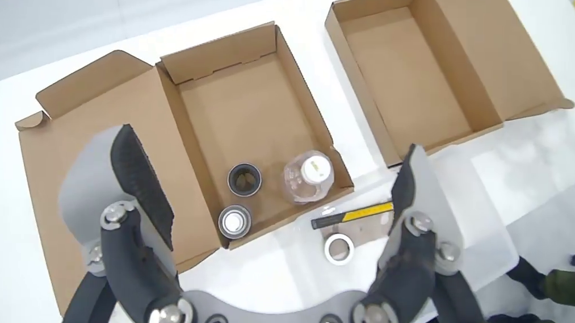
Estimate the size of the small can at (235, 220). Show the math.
Physical span ≈ 4.3 cm
Edge pixels: (223, 233), (247, 210)
Span in pixels = √((247 − 223)² + (233 − 210)²) = 33 px
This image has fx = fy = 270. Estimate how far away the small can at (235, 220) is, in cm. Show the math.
Distance = focal length × physical span / span in pixels = 270 × 4.3 / 33 = 35.2 cm
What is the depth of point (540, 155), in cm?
53.6
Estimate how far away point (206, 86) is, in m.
0.51
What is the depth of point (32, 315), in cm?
39.3
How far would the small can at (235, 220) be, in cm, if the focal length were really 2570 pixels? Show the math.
Distance = focal length × physical span / span in pixels = 2570 × 4.3 / 33 = 334.9 cm
